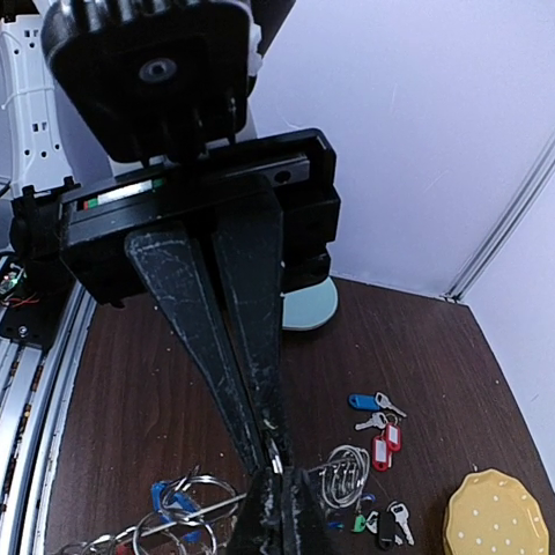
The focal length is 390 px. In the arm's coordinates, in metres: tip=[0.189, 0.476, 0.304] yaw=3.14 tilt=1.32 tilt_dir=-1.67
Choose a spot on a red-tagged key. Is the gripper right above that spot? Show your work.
Red-tagged key: pixel (379, 444)
Where the gripper would land: below the picture
Gap right in the picture ≈ 0.235 m
Gap up in the picture ≈ 0.177 m
Picture right, in the arm's axes = (cos(yaw), sin(yaw)) = (cos(3.14), sin(3.14)) = (-1.000, 0.002)
Picture up, in the arm's axes = (-sin(yaw), cos(yaw)) = (-0.002, -1.000)
Move = gap right * picture right + gap up * picture up = 0.235 * (-1.000, 0.002) + 0.177 * (-0.002, -1.000) = (-0.235, -0.177) m
Goal = tip + move = (0.189, 0.476) + (-0.235, -0.177) = (-0.046, 0.299) m
Length of the move = sqrt((-0.235)^2 + (-0.177)^2) = 0.294 m
Lined up (within 0.02 m)? 0.294 >= 0.02, so no
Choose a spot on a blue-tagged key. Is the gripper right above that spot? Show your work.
Blue-tagged key: pixel (359, 401)
Where the gripper would land: below the picture
Gap right in the picture ≈ 0.213 m
Gap up in the picture ≈ 0.238 m
Picture right, in the arm's axes = (cos(yaw), sin(yaw)) = (cos(3.14), sin(3.14)) = (-1.000, 0.002)
Picture up, in the arm's axes = (-sin(yaw), cos(yaw)) = (-0.002, -1.000)
Move = gap right * picture right + gap up * picture up = 0.213 * (-1.000, 0.002) + 0.238 * (-0.002, -1.000) = (-0.213, -0.238) m
Goal = tip + move = (0.189, 0.476) + (-0.213, -0.238) = (-0.024, 0.238) m
Length of the move = sqrt((-0.213)^2 + (-0.238)^2) = 0.319 m
Lined up (within 0.02 m)? 0.319 >= 0.02, so no
